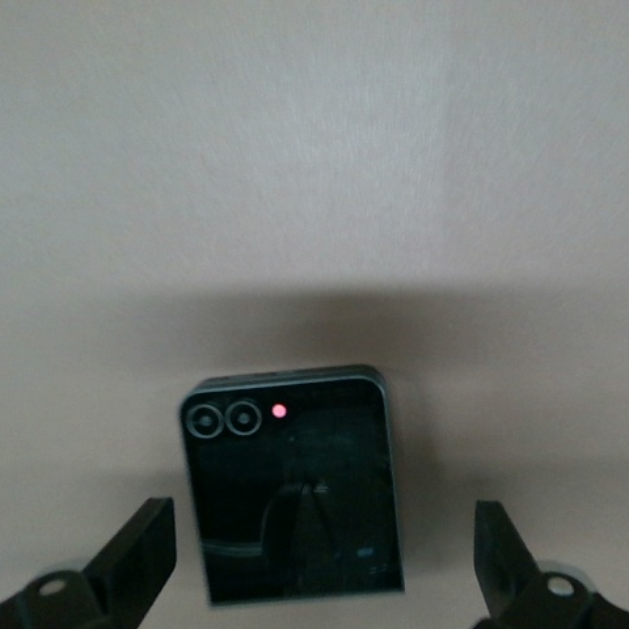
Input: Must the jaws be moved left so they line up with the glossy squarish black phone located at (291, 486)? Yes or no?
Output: yes
